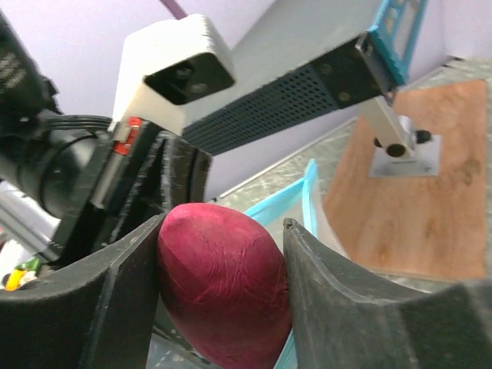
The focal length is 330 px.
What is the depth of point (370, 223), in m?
0.482
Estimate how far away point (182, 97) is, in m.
0.193
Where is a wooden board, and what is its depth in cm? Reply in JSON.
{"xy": [413, 192], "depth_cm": 48.7}
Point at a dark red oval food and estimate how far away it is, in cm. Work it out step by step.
Pixel: (224, 280)
Endpoints: (160, 285), (287, 285)
Size in pixels = 287 - 160 = 127 px
Real size ≈ 4.8 cm
Depth = focal length * real size / size in pixels = 330 * 4.8 / 127 = 12.5 cm
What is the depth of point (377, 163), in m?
0.565
